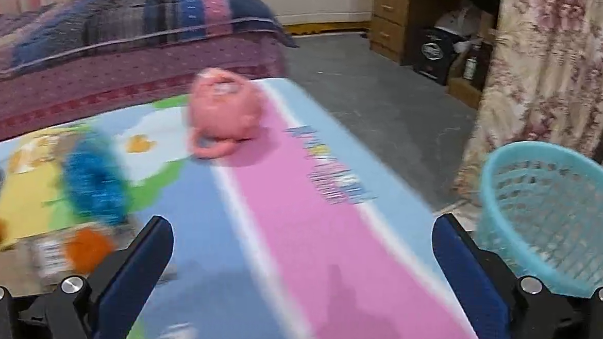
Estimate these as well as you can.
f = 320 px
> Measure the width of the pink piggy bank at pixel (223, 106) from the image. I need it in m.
My estimate is 0.084m.
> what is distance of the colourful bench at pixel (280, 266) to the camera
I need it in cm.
Roughly 22.6cm from the viewpoint.
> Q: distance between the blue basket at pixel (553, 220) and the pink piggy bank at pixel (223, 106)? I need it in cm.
Just about 48.6cm.
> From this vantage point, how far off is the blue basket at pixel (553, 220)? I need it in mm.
About 350mm.
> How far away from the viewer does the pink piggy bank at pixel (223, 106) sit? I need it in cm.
Close to 32.9cm.
